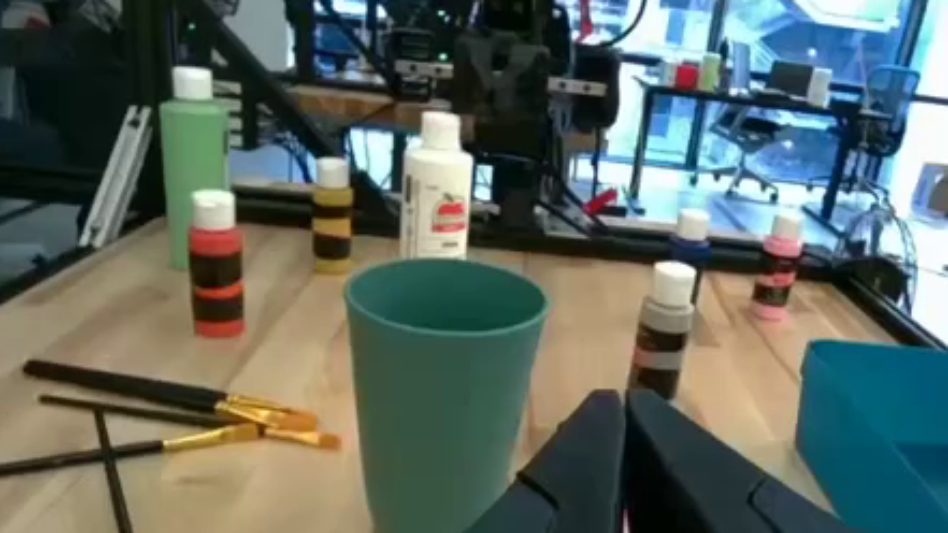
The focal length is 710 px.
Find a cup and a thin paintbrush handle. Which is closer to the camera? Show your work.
Cup: at (448, 314), depth ≈ 32.2 cm
Thin paintbrush handle: at (170, 394), depth ≈ 40.6 cm
Compare the depths: 32.2 < 40.6
Closer: cup
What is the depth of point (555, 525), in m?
0.065
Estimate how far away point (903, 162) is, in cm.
463.4
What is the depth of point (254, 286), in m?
0.575
